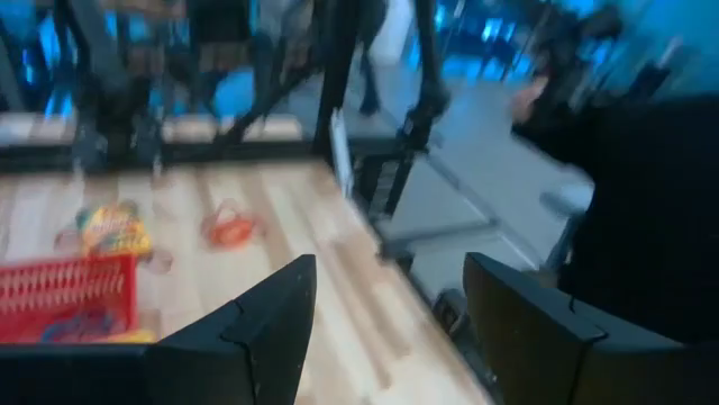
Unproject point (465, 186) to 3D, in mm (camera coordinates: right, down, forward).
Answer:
(747, -142, 2620)

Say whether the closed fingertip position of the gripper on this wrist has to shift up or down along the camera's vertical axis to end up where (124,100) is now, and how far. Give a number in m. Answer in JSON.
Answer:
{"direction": "up", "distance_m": 0.174}

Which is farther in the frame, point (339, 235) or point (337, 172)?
point (337, 172)

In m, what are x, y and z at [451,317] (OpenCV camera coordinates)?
(0.112, 0.140, 0.456)

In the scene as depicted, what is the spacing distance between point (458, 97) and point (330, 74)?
401.7cm

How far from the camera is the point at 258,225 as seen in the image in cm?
56.6

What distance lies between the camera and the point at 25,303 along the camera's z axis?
37.4 centimetres

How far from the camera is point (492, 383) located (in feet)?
1.418

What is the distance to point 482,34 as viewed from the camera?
4.528m

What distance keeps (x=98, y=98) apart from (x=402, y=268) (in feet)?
1.662

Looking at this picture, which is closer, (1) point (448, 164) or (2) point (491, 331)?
(2) point (491, 331)

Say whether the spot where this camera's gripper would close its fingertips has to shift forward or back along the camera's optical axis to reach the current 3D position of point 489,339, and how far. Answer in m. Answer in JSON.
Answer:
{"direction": "back", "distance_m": 0.019}

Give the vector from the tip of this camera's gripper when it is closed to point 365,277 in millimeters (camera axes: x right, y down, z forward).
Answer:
(-5, 84, 416)

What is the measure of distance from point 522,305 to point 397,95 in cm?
378.1

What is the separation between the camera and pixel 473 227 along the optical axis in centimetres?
220.8

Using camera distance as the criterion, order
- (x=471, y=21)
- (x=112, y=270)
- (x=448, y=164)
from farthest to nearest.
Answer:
(x=471, y=21) > (x=448, y=164) > (x=112, y=270)

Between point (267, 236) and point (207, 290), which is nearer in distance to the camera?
point (207, 290)

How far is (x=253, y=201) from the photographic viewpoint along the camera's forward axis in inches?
23.96

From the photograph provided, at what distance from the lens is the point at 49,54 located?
2.185 m

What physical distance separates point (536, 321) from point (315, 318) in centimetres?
40.9

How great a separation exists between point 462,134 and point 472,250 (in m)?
1.663

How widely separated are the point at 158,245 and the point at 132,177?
0.576 feet

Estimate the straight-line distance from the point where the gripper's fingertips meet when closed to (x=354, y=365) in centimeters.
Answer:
34.4

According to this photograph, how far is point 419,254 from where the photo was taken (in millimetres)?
1907

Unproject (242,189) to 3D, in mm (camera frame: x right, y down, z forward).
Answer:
(-207, -28, 628)

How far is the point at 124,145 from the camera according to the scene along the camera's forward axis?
57.6cm

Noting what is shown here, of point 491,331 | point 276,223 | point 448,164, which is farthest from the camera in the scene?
point 448,164
